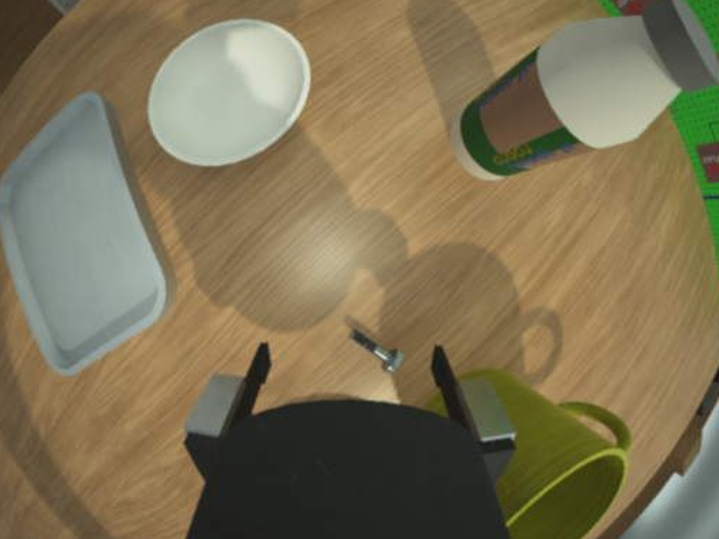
Operator: Point (682, 401) from the bowl located at (229, 92), distance? Answer in a sentence.
Robot: A straight line from point (682, 401) to the bowl located at (229, 92) would be 61.1 cm long.
Operator: Which of the bowl located at (229, 92) and the bottle located at (585, 90) is at the front, depth-wise? Answer in a sentence.
Robot: Between the bottle located at (585, 90) and the bowl located at (229, 92), the nearer to the camera turns out to be the bottle.
Operator: How far is the bottle located at (585, 90) from the mug located at (551, 459)? Answer in a sentence.
Robot: The direct distance between the bottle located at (585, 90) and the mug located at (551, 459) works out to 13.4 cm.
Operator: Of the two, the bolt located at (389, 358) and the mug located at (551, 459), which one is farther back? Answer in a sentence.
Robot: Of the bolt located at (389, 358) and the mug located at (551, 459), the one with the larger depth is the bolt.
Operator: How far back from the lens is the tray located at (82, 238)? Answer in a sentence.
Robot: From the viewpoint of this photo, the tray located at (82, 238) is 14.3 cm away.
Operator: closer one? point (408, 75) / point (481, 133)
Answer in a sentence.
Robot: When point (408, 75) and point (481, 133) are compared by distance to the camera, the closer is point (481, 133).
Operator: Quick one: point (682, 401) or point (462, 200), which is farther out from the camera? Answer in a sentence.
Robot: Checking point (462, 200) against point (682, 401), the farther from the camera turns out to be point (682, 401).
